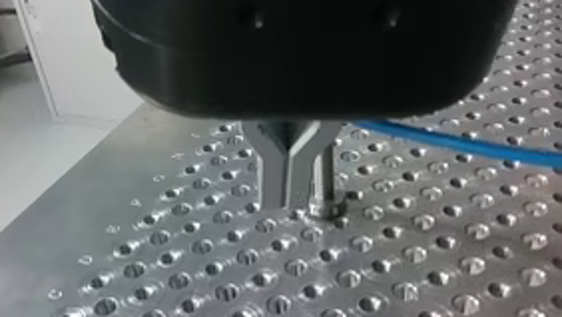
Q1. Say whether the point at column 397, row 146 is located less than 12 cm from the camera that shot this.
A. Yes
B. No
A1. B.

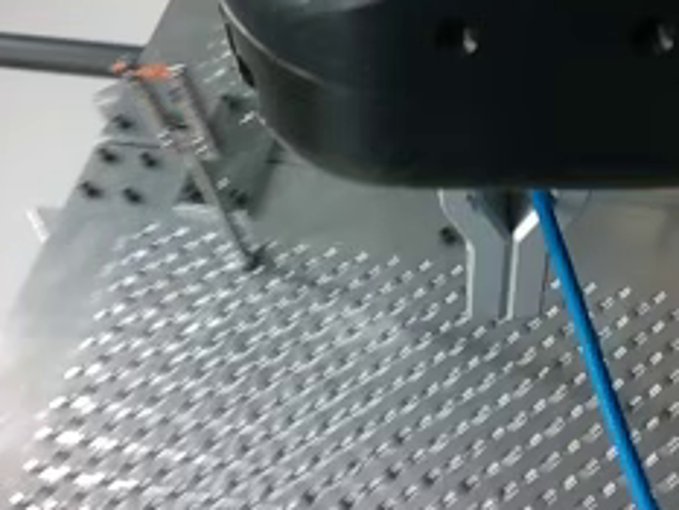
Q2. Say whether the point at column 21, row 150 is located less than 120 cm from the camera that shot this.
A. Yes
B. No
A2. B.

